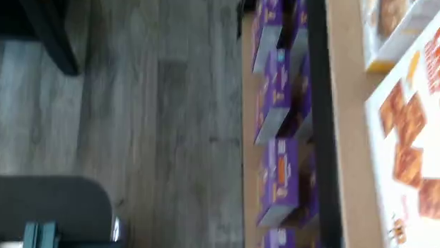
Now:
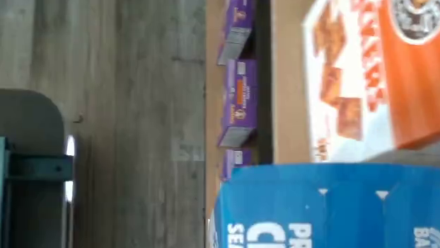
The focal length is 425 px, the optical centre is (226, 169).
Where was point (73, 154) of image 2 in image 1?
[119, 238]
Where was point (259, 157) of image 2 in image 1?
[324, 240]
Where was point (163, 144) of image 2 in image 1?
[202, 225]
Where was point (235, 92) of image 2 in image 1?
[276, 171]
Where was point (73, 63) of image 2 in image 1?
[115, 148]
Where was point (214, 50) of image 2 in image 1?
[251, 132]
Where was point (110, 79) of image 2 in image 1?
[150, 162]
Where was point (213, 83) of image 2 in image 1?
[250, 163]
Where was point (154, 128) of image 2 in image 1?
[192, 208]
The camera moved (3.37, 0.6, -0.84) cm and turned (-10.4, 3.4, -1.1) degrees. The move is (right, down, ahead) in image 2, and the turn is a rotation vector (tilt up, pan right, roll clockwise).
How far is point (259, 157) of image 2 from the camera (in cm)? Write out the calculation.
Match in image 1: (324, 240)
Lens distortion: small
Without the rotation = (324, 240) rotated by (10.4, -3.4, 1.1) degrees = (296, 163)
Parallax in x = 296 - 259 = 37 px
Pixels from centre = 296 - 226 = 70 px
Depth = (focal length · move right - pixels from centre · move ahead) / parallax = (425 · 3.37 - 70 · (-0.84)) / 37 = (1432.25 - (-58.8)) / 37 = 1491.05 / 37 = 40.3 cm
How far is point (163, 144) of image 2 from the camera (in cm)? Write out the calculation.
Match in image 1: (202, 225)
Lens distortion: small
Without the rotation = (202, 225) rotated by (10.4, -3.4, 1.1) degrees = (176, 147)
Parallax in x = 176 - 163 = 13 px
Pixels from centre = 176 - 226 = -50 px
Depth = (focal length · move right - pixels from centre · move ahead) / parallax = (425 · 3.37 - (-50) · (-0.84)) / 13 = (1432.25 - 42) / 13 = 1390.25 / 13 = 106.9 cm
